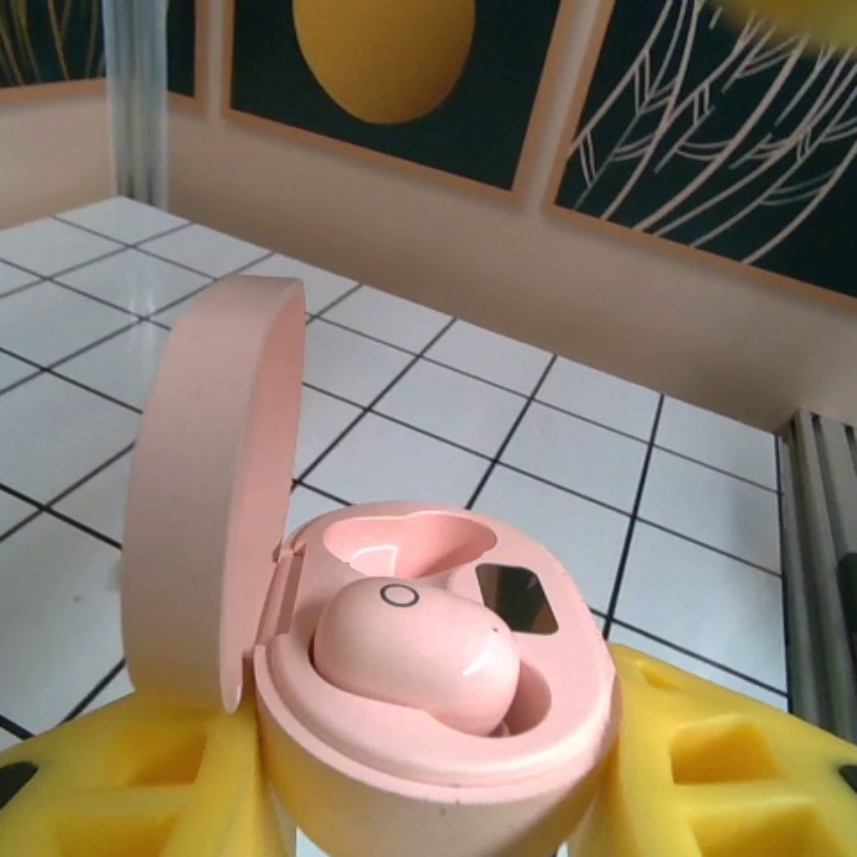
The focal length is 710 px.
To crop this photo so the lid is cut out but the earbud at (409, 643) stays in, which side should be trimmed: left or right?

left

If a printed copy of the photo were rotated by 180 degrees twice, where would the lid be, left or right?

left

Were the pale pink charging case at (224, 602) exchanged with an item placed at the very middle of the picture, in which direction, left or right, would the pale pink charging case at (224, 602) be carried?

right

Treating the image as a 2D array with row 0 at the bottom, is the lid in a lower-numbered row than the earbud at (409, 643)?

no

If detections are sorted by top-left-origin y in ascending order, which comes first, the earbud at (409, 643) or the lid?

the lid

